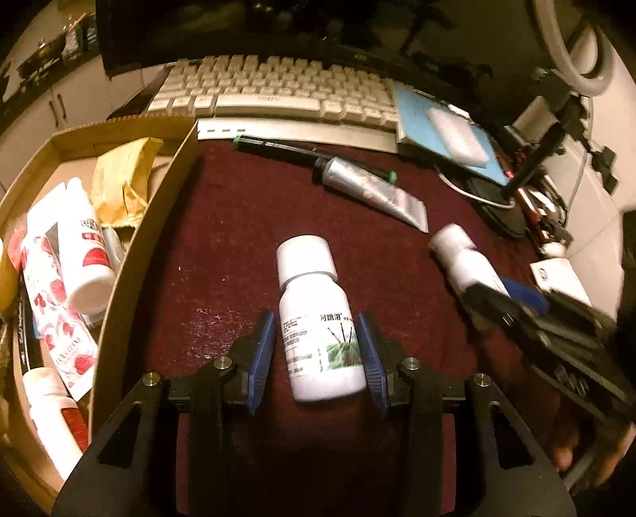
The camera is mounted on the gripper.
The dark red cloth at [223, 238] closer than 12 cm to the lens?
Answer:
No
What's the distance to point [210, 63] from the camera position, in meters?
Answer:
~0.210 m
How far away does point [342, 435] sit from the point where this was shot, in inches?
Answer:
~4.1 in
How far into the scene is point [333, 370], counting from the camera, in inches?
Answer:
~3.5 in
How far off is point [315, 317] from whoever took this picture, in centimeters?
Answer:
~10.0 cm
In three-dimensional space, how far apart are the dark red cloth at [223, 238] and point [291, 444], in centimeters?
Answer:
~12.6 cm
